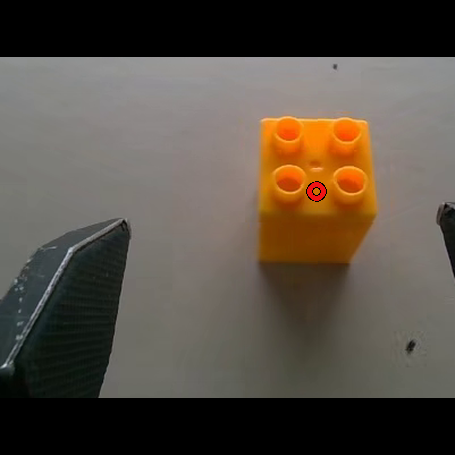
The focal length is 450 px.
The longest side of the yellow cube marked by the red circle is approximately 48 millimeters.
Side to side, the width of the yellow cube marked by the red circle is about 32 millimeters.
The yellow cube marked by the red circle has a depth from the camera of 125 millimeters.
